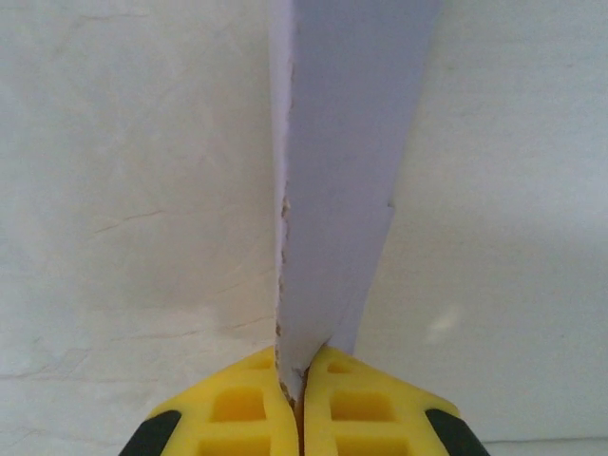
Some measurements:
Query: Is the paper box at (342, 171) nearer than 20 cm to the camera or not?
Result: yes
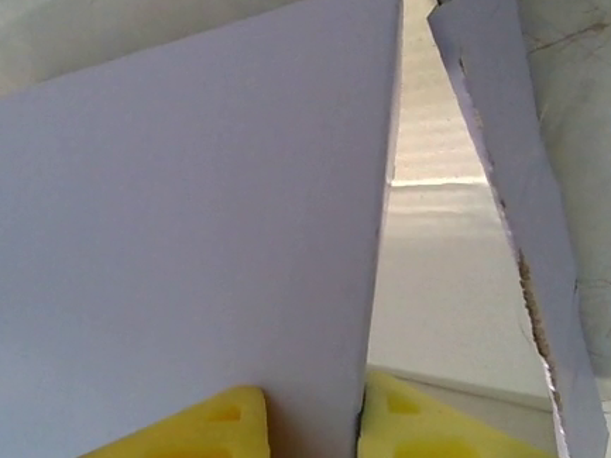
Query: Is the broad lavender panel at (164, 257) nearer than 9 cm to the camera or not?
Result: no
